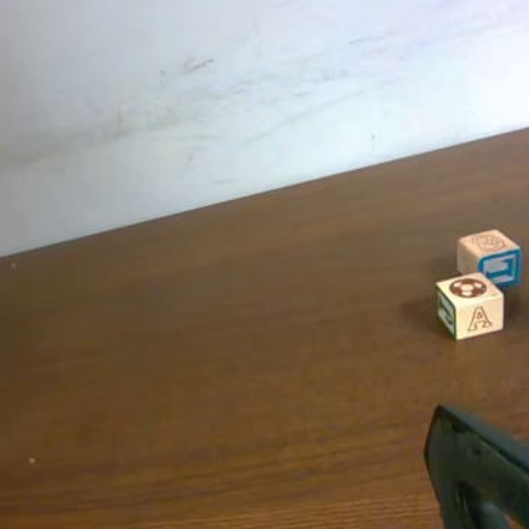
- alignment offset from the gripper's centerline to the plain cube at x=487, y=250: 8.2 inches to the right, then 2.6 inches down.
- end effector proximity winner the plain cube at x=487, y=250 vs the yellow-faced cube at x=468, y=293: The yellow-faced cube.
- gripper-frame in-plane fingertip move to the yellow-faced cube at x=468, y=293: 6.9 inches to the right, then 3.1 inches down.
